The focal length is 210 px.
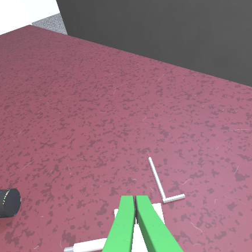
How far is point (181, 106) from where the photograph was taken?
0.359 meters

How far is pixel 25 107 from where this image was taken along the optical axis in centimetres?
44.1

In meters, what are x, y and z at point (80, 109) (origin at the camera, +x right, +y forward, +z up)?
(-0.090, 0.402, 0.033)

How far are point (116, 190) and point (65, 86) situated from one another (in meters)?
0.314

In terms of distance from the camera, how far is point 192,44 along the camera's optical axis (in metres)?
0.631

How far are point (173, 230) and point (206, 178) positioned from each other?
0.074 metres

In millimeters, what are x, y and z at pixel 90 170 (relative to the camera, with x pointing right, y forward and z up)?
(-50, 287, -62)

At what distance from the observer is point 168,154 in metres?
0.286

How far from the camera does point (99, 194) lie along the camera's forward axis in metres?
0.257

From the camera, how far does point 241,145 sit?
27.8 cm

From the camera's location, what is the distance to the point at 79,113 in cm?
39.1

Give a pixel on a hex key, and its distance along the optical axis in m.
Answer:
(160, 186), 0.248 m

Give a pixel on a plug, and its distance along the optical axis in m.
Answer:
[86,247], 0.206 m

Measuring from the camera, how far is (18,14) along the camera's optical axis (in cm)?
100.1
